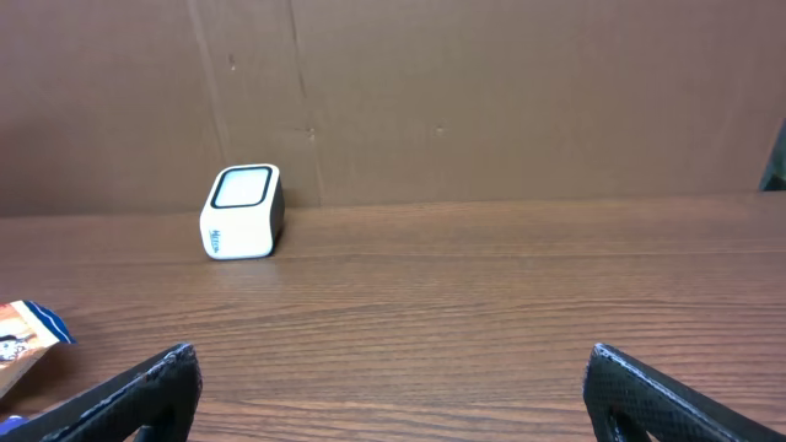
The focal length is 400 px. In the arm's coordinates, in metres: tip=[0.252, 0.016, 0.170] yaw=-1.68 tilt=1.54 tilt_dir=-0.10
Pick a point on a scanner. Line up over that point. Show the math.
Scanner: at (241, 211)
Spot straight below the gripper: below the picture
Offset right in the picture ≈ -0.199 m
Offset up in the picture ≈ 0.382 m
Picture right, in the arm's axes = (cos(yaw), sin(yaw)) = (cos(-1.68), sin(-1.68)) = (-0.109, -0.994)
Picture up, in the arm's axes = (-sin(yaw), cos(yaw)) = (0.994, -0.109)
Move = offset right · picture right + offset up · picture up = -0.199 · (-0.109, -0.994) + 0.382 · (0.994, -0.109) = (0.401, 0.156) m
New position = tip + move = (0.252, 0.016) + (0.401, 0.156) = (0.653, 0.172) m
Length of the move = √(0.401² + 0.156²) = 0.430 m
Lined up already (within 0.02 m)? 0.430 ≥ 0.02, so no
